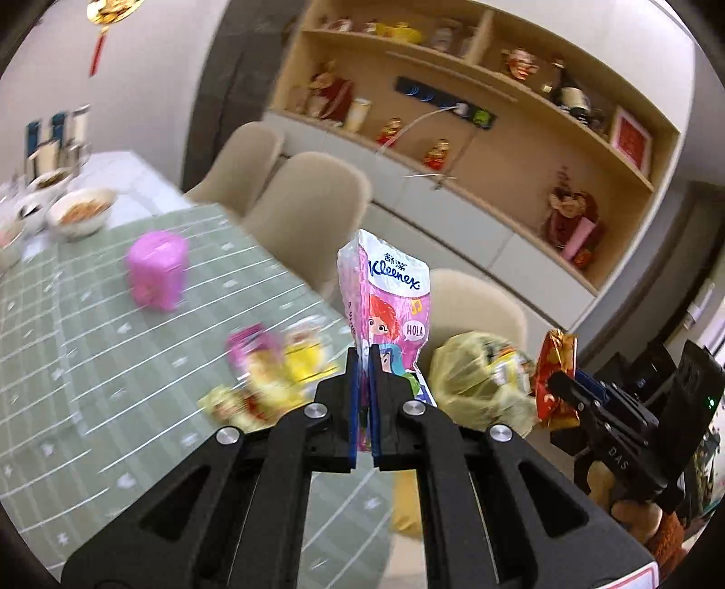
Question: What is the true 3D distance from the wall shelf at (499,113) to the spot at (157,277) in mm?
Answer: Roughly 1305 millimeters.

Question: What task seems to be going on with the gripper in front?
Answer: Picking up a tissue pack

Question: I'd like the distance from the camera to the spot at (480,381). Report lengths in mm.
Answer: Roughly 417 millimeters.

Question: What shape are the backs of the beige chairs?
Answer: The chair backs are broad with rounded tops.

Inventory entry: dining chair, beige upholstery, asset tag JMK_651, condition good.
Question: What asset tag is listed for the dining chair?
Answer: JMK_651

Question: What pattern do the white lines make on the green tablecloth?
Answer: Checkered

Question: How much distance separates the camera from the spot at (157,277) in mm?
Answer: Roughly 292 millimeters.

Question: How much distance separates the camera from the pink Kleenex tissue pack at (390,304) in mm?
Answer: Roughly 142 millimeters.

